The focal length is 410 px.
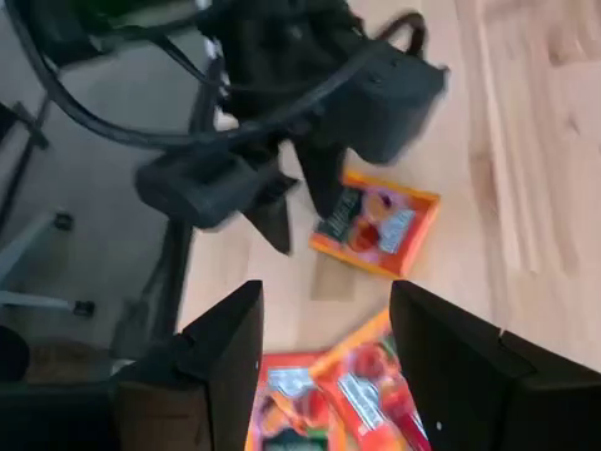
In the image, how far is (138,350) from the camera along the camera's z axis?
0.268m

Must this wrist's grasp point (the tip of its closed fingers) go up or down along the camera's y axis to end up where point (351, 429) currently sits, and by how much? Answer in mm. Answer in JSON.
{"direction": "down", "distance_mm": 100}

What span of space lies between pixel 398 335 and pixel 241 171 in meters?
0.121

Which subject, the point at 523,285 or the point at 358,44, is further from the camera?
the point at 523,285

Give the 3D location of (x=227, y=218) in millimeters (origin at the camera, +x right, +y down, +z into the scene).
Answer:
(-34, -3, 190)

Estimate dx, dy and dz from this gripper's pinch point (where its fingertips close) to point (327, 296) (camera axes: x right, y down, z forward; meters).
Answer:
(0.009, 0.029, 0.167)

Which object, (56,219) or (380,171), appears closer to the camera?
(380,171)

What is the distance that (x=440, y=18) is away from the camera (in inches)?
13.32

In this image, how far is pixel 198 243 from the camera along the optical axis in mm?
324

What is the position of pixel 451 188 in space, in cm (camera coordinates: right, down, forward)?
(10.3, -2.5, 27.9)

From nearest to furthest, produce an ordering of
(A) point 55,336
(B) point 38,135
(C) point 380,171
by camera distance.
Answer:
(C) point 380,171, (A) point 55,336, (B) point 38,135

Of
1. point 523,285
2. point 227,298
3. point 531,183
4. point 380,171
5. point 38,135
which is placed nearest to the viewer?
point 227,298

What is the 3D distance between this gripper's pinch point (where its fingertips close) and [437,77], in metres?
0.133

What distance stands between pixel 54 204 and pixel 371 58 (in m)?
1.750

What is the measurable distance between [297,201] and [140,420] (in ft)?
0.907

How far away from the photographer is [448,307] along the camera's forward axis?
8.7 centimetres

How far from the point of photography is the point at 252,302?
0.090 meters

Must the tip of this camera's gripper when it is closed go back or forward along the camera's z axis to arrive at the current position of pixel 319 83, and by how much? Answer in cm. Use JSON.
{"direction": "forward", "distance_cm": 8.0}

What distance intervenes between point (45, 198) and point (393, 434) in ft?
5.932

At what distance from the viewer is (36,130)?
184.0 cm

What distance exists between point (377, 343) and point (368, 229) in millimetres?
77

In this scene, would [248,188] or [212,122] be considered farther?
[212,122]

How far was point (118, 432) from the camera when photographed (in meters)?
0.035

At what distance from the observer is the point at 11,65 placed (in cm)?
216.3

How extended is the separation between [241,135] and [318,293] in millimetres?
129

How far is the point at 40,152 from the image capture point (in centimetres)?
177.7

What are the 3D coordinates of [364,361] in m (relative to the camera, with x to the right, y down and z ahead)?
(0.039, 0.083, 0.247)
